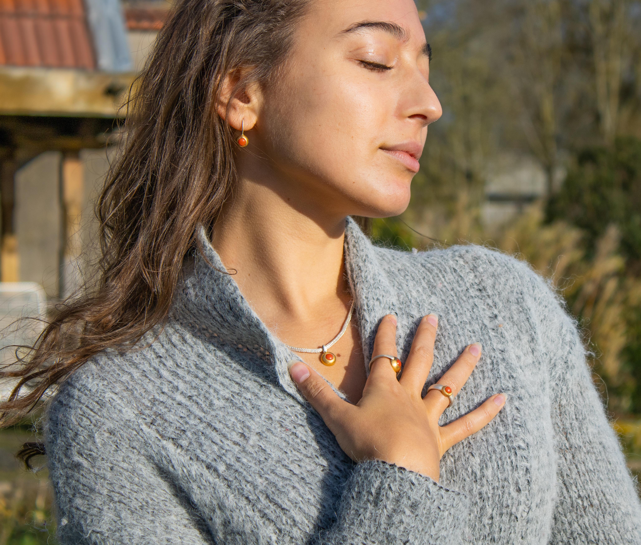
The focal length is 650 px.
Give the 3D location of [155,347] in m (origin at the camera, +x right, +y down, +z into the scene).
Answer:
(-0.42, 0.19, 1.66)

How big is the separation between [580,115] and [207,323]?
673 inches

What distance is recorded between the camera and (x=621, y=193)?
8.71 meters

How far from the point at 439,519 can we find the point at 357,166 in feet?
2.57

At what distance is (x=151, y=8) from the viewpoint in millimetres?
9531

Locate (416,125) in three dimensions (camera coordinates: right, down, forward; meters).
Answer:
(0.23, -0.35, 1.58)

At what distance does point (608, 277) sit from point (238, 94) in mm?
4370

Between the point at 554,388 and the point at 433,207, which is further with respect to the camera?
the point at 433,207

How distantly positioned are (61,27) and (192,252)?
4.32 meters

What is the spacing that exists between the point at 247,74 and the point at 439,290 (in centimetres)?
75

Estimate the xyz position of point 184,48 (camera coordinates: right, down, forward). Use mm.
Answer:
(-367, -605, 1764)

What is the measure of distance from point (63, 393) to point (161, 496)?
0.37 meters

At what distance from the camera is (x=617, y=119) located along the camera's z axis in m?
15.5

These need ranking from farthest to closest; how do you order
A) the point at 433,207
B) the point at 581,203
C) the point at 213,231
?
the point at 433,207, the point at 581,203, the point at 213,231

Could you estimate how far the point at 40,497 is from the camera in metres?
3.63

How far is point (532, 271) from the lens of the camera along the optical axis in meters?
1.77

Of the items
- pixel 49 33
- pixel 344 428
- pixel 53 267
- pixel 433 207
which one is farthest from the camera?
pixel 433 207

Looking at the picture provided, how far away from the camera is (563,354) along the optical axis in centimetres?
158

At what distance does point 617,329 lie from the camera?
4.57 metres

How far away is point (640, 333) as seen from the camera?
4.92 m

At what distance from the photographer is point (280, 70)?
1.61 m

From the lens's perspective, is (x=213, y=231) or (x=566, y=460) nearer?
(x=566, y=460)
